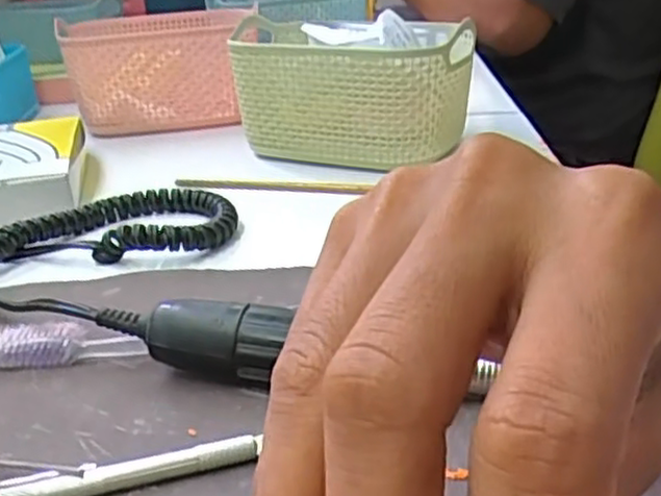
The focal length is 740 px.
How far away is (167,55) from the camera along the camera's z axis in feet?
1.940

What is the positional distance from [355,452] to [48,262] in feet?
1.095

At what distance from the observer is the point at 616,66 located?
1.119 meters

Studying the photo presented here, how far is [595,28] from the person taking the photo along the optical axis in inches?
42.14

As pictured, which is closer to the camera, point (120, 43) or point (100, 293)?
point (100, 293)

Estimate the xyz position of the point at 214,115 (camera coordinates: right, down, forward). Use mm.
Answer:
(-97, -112, 623)

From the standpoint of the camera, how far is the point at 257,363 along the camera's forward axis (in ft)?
0.885

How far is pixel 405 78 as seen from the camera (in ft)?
1.501

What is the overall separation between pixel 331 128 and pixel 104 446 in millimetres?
296

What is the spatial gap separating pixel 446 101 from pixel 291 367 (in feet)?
1.265

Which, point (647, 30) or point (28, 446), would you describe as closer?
point (28, 446)

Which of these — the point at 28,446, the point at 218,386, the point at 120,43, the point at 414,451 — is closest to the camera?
the point at 414,451

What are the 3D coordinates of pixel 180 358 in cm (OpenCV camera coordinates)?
(-5.6, 4.2, 27.8)

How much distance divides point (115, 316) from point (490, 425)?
0.217m

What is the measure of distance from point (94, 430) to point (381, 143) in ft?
0.943

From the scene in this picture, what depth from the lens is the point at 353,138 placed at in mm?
494

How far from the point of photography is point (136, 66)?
59.1 cm

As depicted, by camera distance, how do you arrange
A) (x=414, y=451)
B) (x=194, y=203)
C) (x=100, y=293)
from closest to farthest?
(x=414, y=451) < (x=100, y=293) < (x=194, y=203)

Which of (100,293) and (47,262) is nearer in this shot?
(100,293)

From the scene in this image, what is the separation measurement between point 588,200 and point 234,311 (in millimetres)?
182

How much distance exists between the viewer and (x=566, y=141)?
114.4 centimetres

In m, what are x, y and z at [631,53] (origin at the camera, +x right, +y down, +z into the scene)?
(0.458, -0.296, 1.133)

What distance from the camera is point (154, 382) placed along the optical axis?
28.6cm
